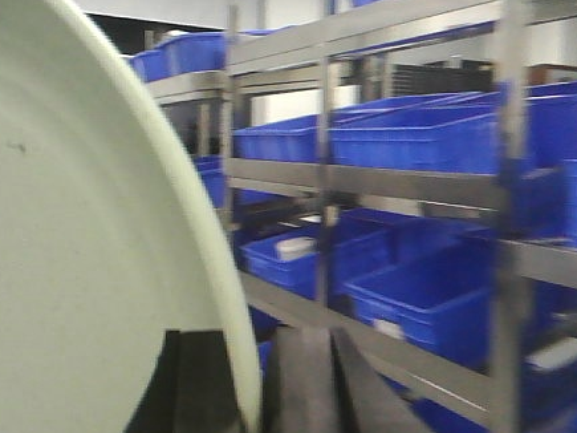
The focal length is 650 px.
Depth reading at the spot at pixel <11, 359>? A rough figure will do. approximately 159 mm
Is the spot at pixel <73, 254> in excess of 400 mm from the lens? Reply YES or NO. NO
distance from the spot at pixel <165, 369> to the spot at pixel <112, 417>? A rough figure will do. approximately 57 mm
From the camera, how far is the spot at pixel <31, 367>? A rough figure will do. approximately 157 mm
Of the two, the spot at pixel <203, 225> and the spot at pixel <112, 417>, which is closest to the camera? the spot at pixel <203, 225>
What's the range from the camera to the spot at pixel <248, 403>? A rough figure will do. approximately 95 mm
